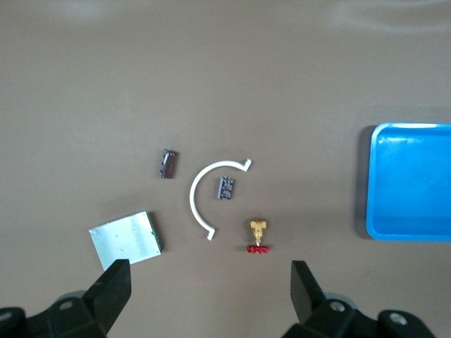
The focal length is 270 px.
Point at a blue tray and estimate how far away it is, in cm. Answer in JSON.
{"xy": [409, 182], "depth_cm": 63.1}
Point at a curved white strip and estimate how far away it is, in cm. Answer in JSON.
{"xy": [223, 163], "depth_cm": 59.5}
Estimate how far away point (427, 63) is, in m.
0.619
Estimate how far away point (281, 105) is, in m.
0.615
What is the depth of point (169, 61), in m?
0.602
